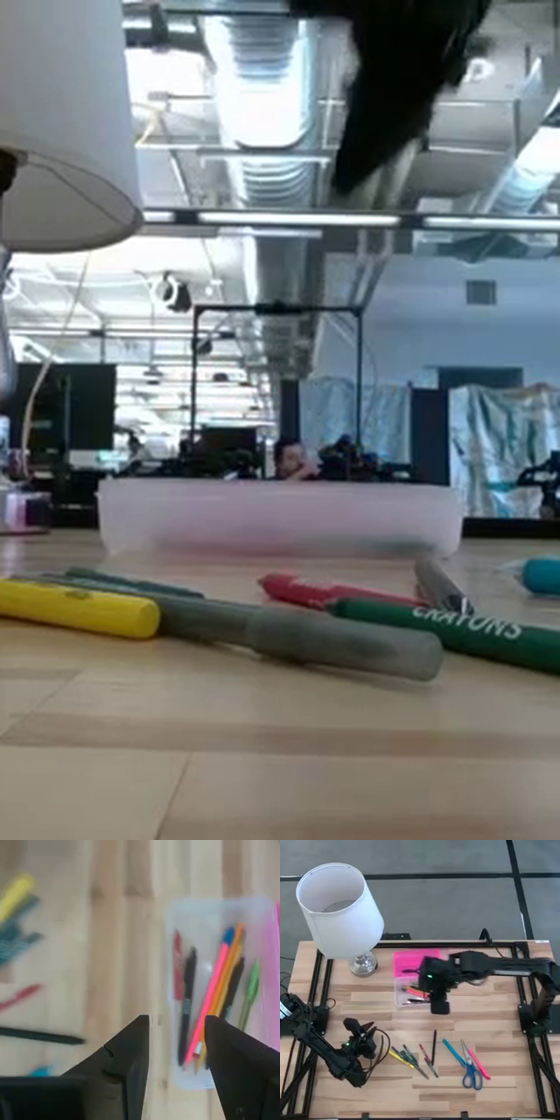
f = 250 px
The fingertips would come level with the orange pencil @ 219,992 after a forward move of 188 mm.
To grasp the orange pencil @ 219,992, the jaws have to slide right.
